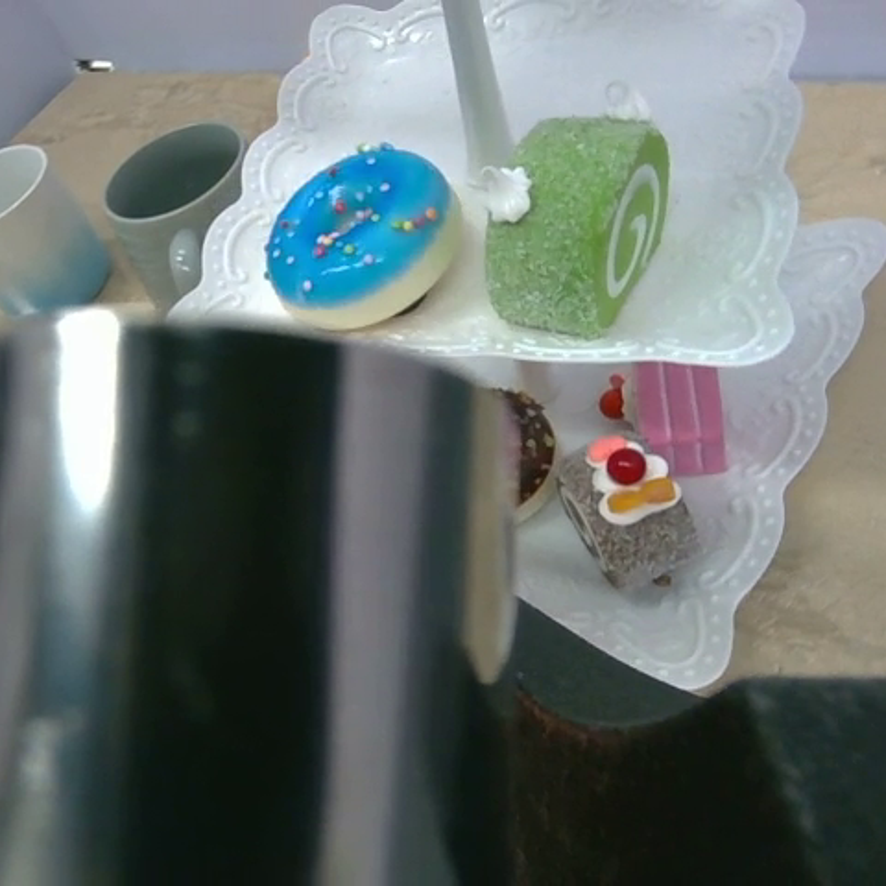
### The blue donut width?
0.065 meters

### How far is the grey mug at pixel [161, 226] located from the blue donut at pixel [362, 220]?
0.203 meters

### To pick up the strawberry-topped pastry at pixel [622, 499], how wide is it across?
0.039 meters

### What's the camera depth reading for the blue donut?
0.258 meters

